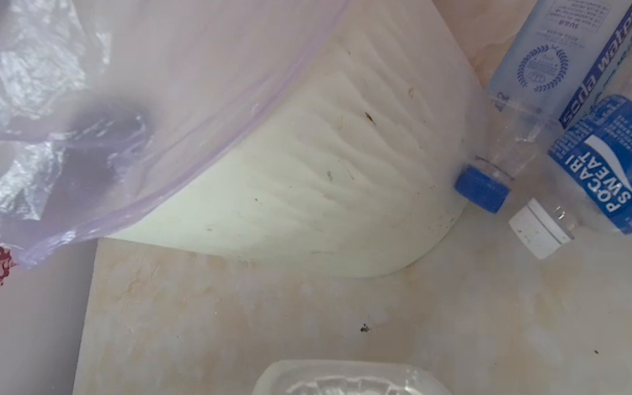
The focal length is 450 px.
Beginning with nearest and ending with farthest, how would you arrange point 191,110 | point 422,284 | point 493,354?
point 191,110
point 493,354
point 422,284

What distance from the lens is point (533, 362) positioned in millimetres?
282

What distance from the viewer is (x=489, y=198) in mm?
295

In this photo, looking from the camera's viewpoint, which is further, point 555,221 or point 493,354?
point 493,354

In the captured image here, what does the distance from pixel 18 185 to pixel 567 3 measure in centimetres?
29.9

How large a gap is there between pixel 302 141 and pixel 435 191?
13.1 centimetres

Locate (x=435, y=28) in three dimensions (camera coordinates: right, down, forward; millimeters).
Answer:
(74, -98, 275)

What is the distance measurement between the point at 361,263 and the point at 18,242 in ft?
0.713

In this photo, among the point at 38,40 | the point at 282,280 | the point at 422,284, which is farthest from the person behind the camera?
the point at 282,280

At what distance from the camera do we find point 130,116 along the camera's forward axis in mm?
132

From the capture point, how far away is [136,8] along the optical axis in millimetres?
117

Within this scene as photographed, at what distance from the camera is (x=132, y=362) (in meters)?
0.592

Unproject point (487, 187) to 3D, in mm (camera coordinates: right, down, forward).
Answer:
(113, -7, 292)

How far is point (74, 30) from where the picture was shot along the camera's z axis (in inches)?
4.44

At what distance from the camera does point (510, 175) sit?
294mm

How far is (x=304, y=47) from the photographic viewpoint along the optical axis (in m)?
0.151

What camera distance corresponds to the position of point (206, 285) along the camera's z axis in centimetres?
53.1

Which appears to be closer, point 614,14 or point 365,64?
point 365,64

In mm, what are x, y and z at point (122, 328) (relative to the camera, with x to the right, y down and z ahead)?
(-269, 170, 631)

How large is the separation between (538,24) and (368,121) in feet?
0.471

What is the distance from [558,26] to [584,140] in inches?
3.00

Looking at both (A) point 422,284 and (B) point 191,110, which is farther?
(A) point 422,284

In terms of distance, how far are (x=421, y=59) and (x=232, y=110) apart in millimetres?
144
